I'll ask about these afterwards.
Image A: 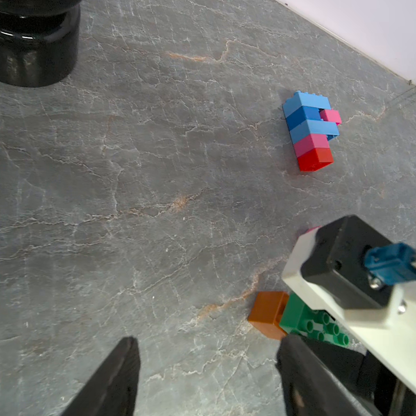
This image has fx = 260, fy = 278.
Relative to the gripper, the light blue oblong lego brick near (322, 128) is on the right.
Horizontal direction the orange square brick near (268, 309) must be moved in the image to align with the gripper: left.
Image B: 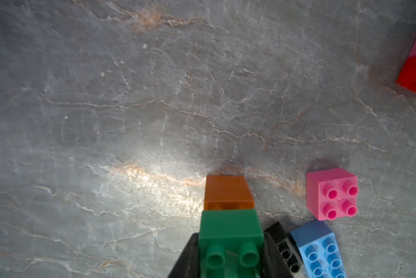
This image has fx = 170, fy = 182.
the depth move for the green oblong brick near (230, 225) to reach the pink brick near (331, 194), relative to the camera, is farther
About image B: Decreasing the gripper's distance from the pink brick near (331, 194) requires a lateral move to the right.
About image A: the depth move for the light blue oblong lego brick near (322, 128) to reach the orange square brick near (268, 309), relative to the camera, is closer
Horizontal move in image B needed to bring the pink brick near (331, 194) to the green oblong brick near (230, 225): left.
